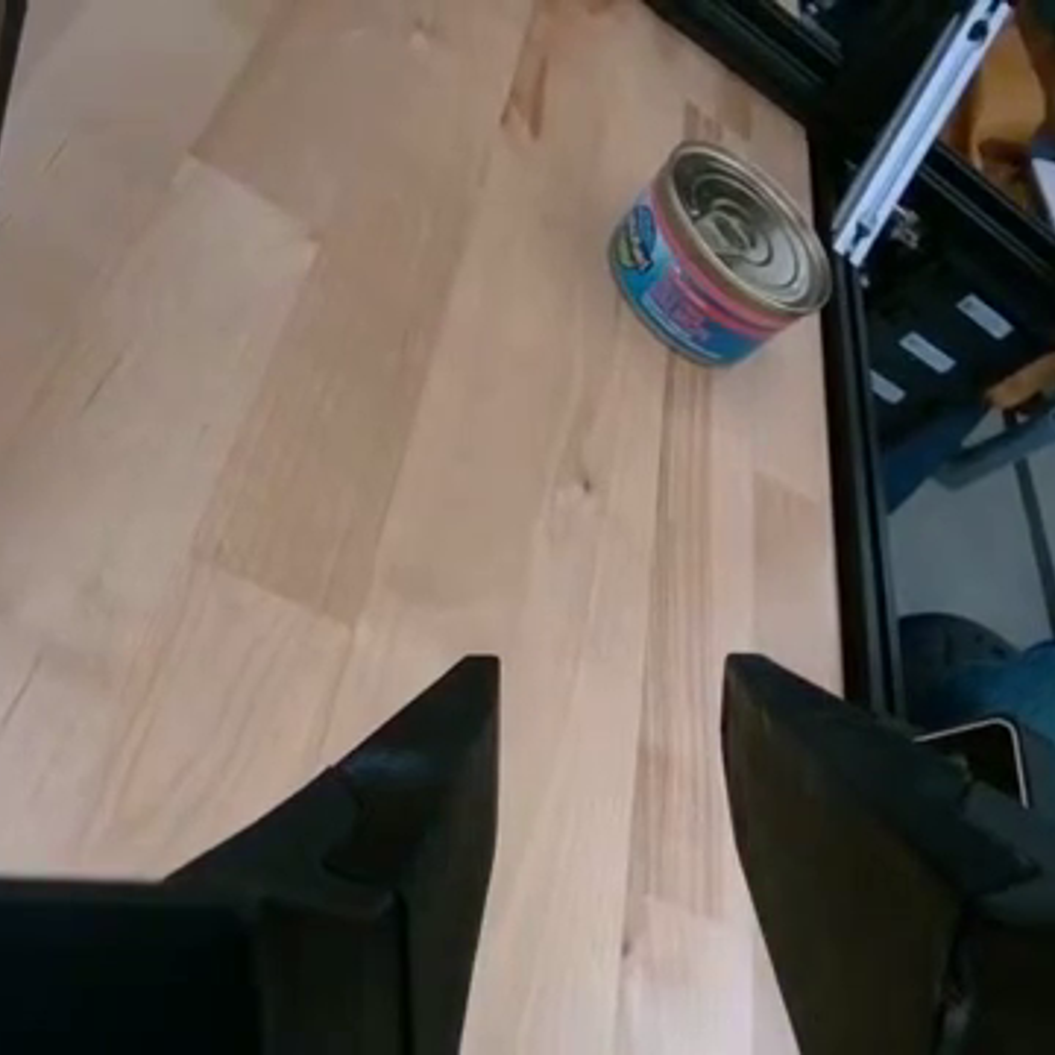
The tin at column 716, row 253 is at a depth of 35.6 centimetres.
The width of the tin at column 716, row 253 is 7.5 centimetres.
